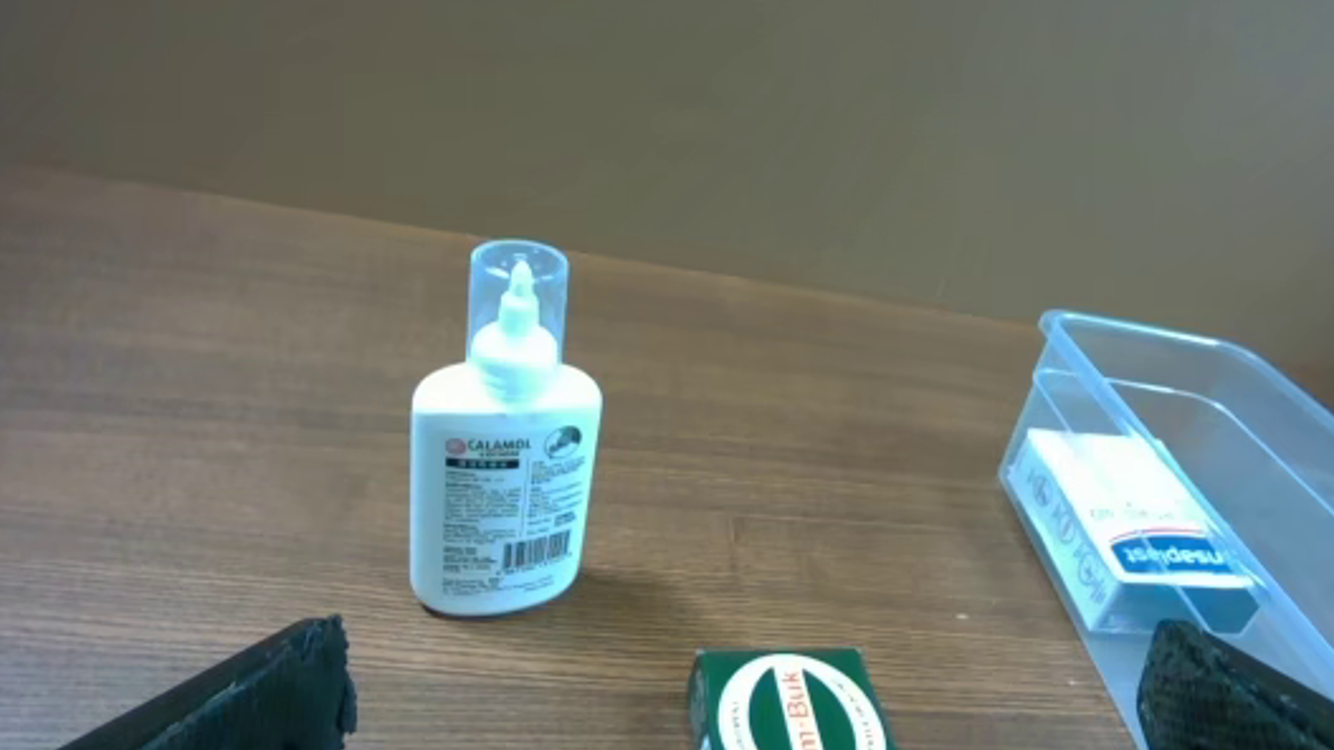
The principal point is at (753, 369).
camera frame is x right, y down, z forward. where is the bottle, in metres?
(-0.078, 0.012, 0.262)
